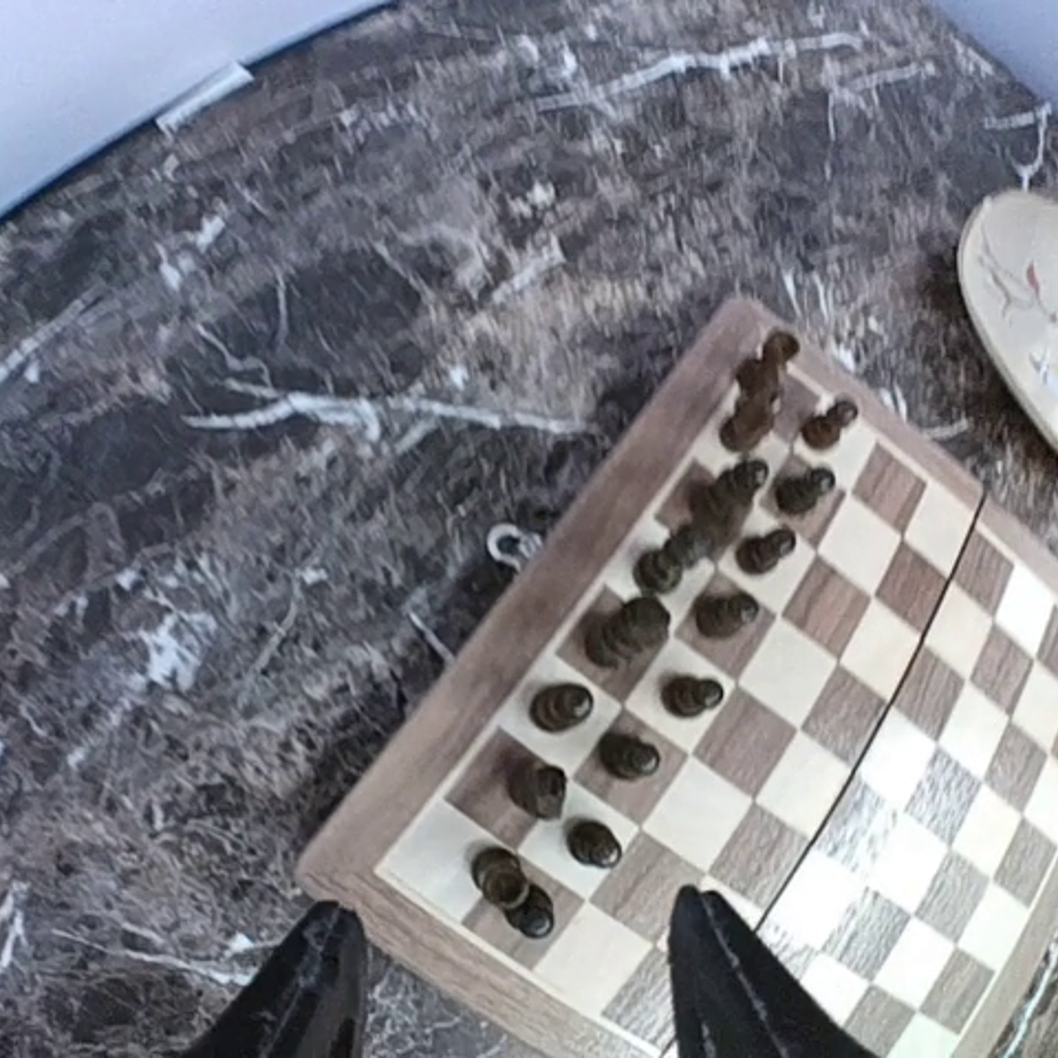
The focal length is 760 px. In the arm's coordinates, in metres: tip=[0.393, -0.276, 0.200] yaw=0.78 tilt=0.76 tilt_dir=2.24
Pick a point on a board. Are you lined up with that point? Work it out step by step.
Board: at (895, 787)
Going straight down, the gripper lands at: (469, 848)
Error right in the image: about 0.160 m
Error up in the image: about 0.010 m
Image right, in the arm's axes = (cos(yaw), sin(yaw)) = (cos(0.78), sin(0.78)) = (0.711, 0.703)
Image up, in the arm's axes = (-sin(yaw), cos(yaw)) = (-0.703, 0.711)
Move = error right * image right + error up * image up = 0.160 * (0.711, 0.703) + 0.010 * (-0.703, 0.711) = (0.107, 0.120) m
New position = tip + move = (0.393, -0.276) + (0.107, 0.120) = (0.500, -0.156) m
Length of the move = sqrt(0.107^2 + 0.120^2) = 0.161 m
Lined up (within 0.02 m)? 0.161 >= 0.02, so no
